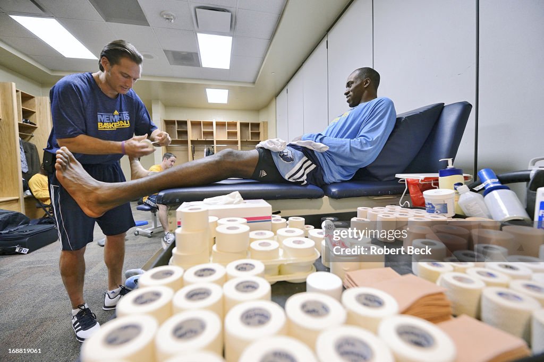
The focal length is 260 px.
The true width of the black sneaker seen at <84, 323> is 0.12m.
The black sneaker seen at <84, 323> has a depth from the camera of 1.13m.
